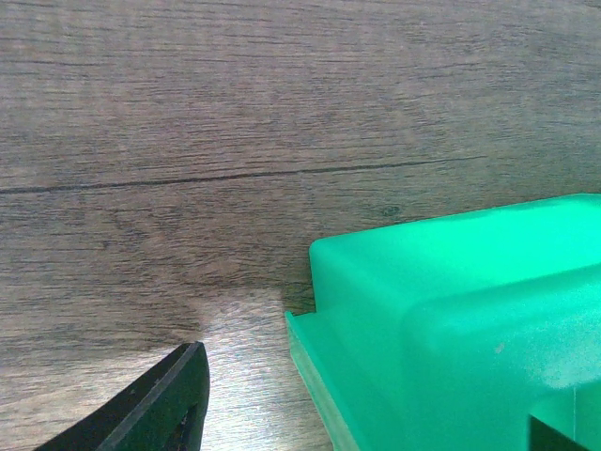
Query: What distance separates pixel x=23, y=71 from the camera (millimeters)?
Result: About 85 mm.
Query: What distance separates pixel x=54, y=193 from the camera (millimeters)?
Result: About 90 mm.
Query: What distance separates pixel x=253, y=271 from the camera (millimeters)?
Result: About 106 mm.
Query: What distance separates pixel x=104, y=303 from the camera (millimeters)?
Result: About 97 mm.
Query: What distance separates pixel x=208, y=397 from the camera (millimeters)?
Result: About 94 mm.
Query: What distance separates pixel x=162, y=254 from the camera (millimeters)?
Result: About 99 mm.
